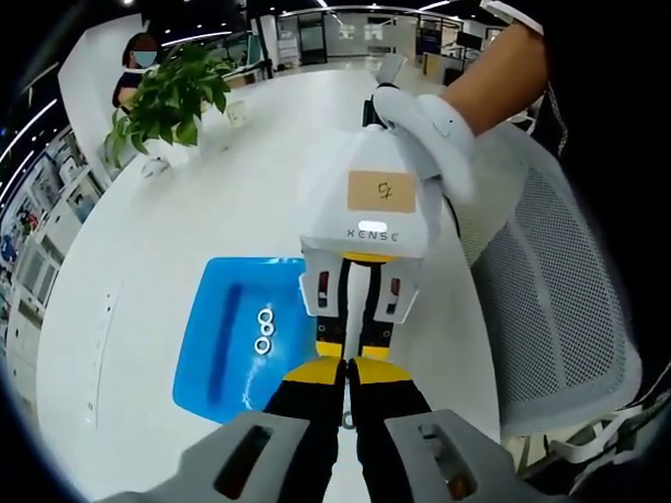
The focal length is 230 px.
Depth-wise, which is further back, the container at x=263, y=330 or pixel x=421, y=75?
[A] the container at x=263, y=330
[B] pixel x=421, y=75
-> [B] pixel x=421, y=75
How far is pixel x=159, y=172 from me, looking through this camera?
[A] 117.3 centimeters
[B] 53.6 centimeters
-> [B] 53.6 centimeters
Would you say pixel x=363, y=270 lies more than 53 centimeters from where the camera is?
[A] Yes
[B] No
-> [B] No
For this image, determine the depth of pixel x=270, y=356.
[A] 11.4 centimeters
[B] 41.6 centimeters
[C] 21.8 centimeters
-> [C] 21.8 centimeters
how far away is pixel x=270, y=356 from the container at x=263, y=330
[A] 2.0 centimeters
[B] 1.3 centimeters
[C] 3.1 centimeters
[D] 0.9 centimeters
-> [C] 3.1 centimeters
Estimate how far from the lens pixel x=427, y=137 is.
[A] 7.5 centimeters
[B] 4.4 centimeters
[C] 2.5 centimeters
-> [A] 7.5 centimeters
